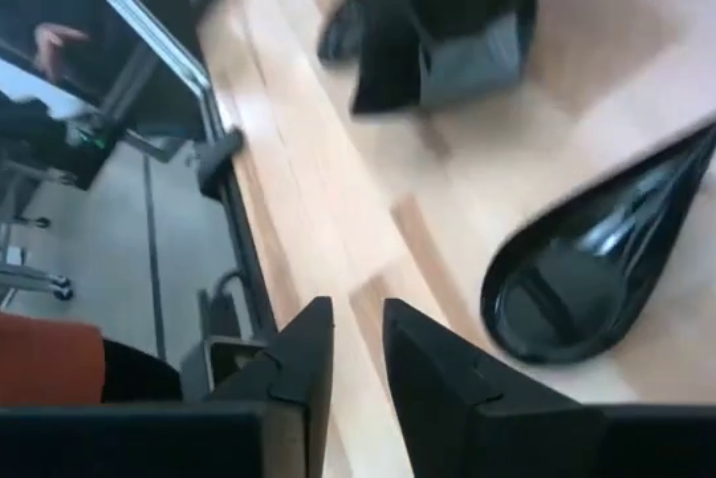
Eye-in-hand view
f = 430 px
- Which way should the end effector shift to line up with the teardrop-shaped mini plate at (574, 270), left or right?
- right
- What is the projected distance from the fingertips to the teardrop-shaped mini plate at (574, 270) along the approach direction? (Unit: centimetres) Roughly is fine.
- about 4 centimetres
